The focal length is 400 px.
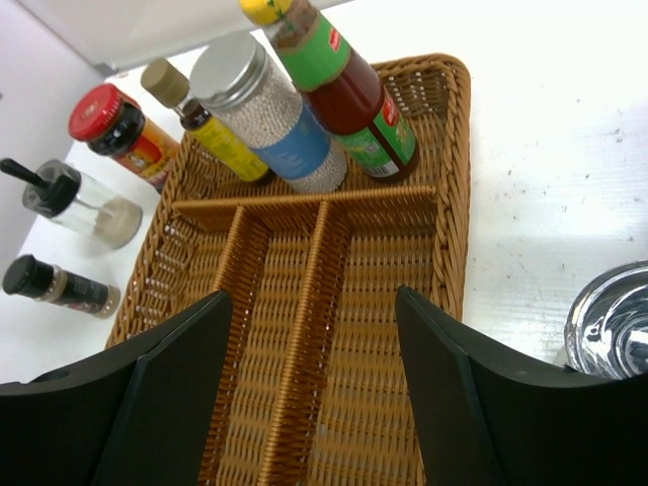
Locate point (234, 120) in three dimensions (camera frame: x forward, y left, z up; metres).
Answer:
(0.280, 0.064, 0.088)

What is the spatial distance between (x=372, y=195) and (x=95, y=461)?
247mm

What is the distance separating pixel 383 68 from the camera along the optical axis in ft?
1.107

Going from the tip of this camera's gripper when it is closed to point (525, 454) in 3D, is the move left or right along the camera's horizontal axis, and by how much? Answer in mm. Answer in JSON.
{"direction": "right", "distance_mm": 34}

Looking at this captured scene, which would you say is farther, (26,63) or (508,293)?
(26,63)

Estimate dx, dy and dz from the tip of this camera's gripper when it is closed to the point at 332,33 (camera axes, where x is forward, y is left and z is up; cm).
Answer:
(8.1, -0.9, 14.3)

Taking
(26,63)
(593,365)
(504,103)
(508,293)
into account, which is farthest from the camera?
(26,63)

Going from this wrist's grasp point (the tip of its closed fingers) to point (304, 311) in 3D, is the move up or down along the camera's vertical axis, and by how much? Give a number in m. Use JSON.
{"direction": "down", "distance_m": 0.026}

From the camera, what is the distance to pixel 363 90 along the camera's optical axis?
26.0cm

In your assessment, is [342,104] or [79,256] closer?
[342,104]

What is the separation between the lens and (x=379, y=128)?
0.284 m

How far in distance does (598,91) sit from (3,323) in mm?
745

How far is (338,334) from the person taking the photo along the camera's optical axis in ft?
1.039

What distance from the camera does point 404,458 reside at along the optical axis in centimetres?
26.1

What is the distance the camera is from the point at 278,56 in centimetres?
23.7

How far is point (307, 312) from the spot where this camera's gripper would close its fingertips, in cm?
13.5

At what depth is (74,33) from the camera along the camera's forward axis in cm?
71.0

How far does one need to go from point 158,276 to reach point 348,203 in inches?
8.03

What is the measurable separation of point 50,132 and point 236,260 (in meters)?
0.605

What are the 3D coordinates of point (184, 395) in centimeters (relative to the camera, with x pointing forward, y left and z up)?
(10.0, 3.5, -3.7)

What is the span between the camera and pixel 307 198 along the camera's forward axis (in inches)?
12.43

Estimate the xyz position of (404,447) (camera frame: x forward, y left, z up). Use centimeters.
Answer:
(26.4, -5.3, -13.4)

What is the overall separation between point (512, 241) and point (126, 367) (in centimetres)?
28.0

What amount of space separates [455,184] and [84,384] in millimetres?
241

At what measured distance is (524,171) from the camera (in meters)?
0.310

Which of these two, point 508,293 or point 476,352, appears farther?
point 508,293

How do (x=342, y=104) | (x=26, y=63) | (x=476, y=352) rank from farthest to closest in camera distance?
1. (x=26, y=63)
2. (x=342, y=104)
3. (x=476, y=352)
